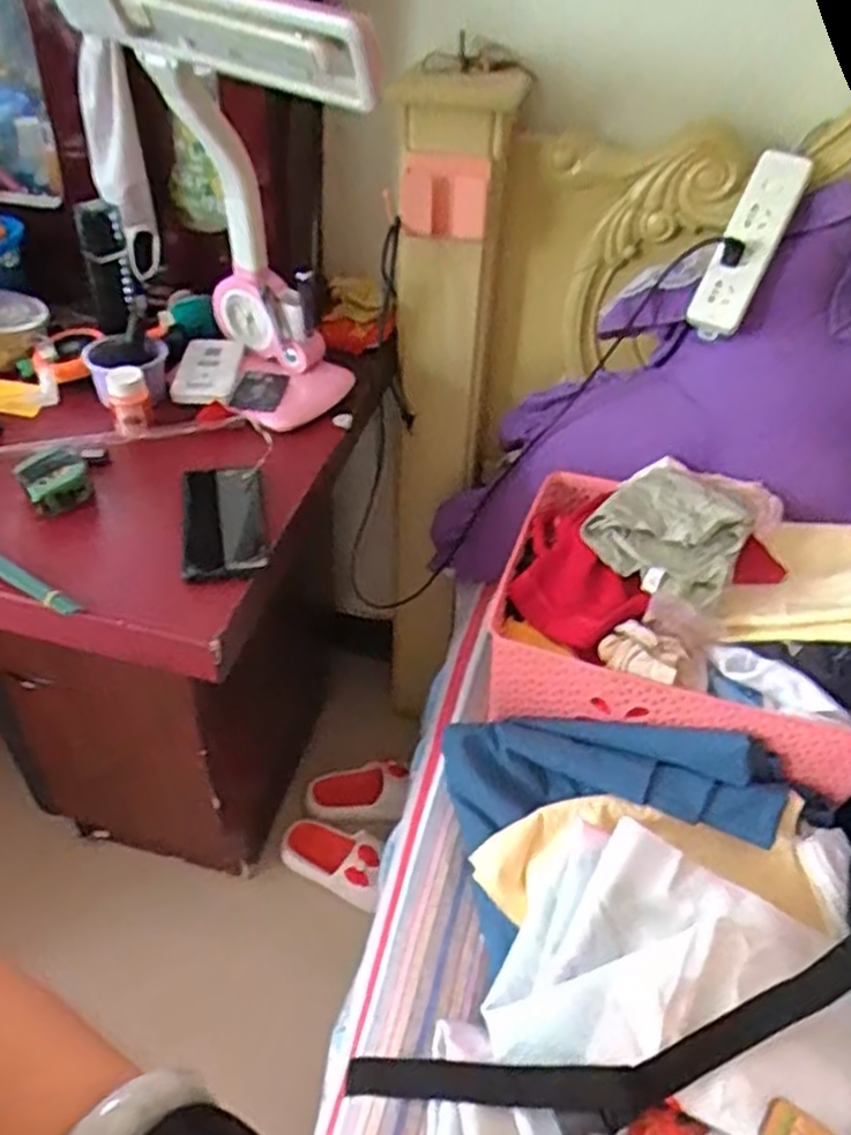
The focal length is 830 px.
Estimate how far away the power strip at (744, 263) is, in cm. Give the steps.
Edge pixels: (791, 154), (703, 339)
Physical size ≈ 21.5 cm
Size in pixels = √((791 − 703)² + (339 − 154)²) = 205 px
Depth = focal length × physical size / size in pixels = 830 × 21.5 / 205 = 87.0 cm
